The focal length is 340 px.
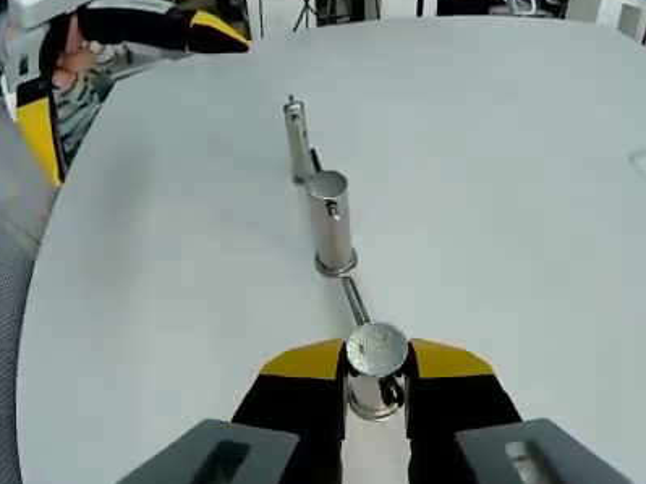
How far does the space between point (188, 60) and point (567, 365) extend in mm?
582

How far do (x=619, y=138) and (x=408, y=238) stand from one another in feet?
0.943

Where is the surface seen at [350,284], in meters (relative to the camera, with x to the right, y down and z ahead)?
(0.016, 0.024, 0.197)

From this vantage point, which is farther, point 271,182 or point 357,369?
point 271,182

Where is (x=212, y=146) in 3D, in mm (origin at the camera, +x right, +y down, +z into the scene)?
(-104, -85, 298)

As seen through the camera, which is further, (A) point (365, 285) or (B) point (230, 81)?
(B) point (230, 81)

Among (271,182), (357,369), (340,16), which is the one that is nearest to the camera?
(357,369)

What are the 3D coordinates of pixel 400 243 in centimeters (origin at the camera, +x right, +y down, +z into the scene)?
(4.9, 0.2, 21.4)

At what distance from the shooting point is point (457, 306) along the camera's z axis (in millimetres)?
182

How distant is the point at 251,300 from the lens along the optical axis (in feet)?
0.655

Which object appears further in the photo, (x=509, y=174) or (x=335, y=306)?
(x=509, y=174)

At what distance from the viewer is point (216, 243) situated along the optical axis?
8.95 inches

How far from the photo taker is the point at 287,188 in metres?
0.254

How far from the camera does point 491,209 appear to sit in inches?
8.74

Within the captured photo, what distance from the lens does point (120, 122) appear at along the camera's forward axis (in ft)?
1.166

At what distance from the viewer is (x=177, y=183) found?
27.1 centimetres

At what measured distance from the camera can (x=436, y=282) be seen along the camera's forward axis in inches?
7.63

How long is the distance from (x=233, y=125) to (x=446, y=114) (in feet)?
0.686

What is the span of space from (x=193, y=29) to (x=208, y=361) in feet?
0.697

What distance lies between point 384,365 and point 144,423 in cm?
14.4

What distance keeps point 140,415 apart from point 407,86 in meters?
0.377

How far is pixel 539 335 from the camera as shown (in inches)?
6.37

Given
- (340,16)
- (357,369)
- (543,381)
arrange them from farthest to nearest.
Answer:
1. (340,16)
2. (543,381)
3. (357,369)
